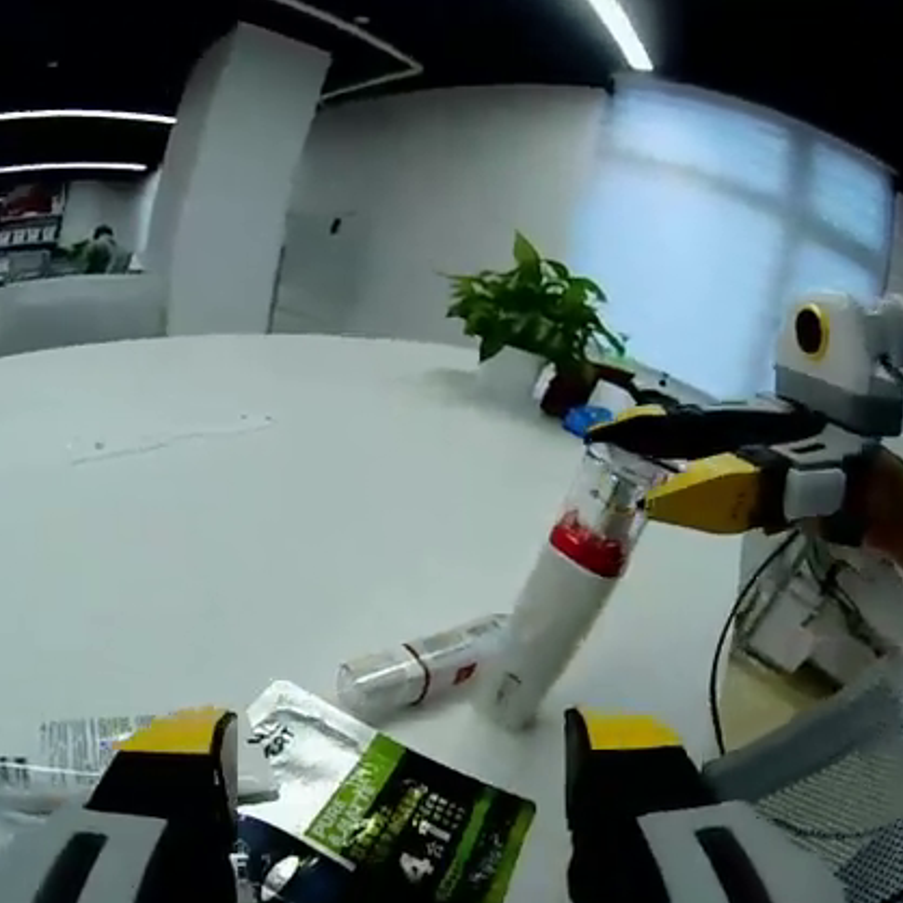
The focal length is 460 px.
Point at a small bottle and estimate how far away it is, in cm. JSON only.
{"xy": [381, 681], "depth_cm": 23.1}
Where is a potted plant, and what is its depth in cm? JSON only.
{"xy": [530, 314], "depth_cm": 80.5}
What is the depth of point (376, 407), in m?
0.716
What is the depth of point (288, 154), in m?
2.001
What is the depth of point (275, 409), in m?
0.612
